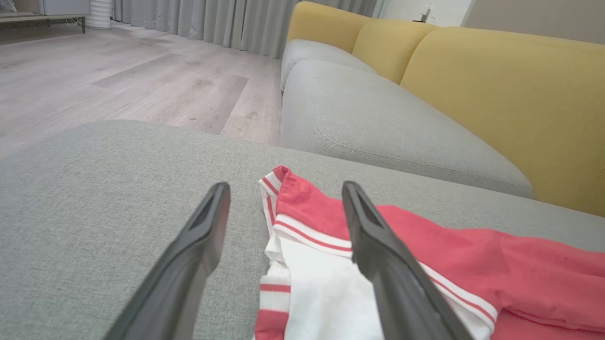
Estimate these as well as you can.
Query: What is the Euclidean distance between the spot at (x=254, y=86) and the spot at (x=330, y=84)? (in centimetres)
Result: Approximately 127.4 centimetres.
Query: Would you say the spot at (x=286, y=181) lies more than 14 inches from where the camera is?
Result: No.
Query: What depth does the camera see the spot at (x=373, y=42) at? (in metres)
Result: Approximately 2.083 metres.
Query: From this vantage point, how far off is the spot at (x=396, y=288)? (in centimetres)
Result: Approximately 6.8 centimetres.
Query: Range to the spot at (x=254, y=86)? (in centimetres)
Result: Approximately 207.2 centimetres.
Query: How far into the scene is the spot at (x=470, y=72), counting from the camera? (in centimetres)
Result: Approximately 104.7 centimetres.
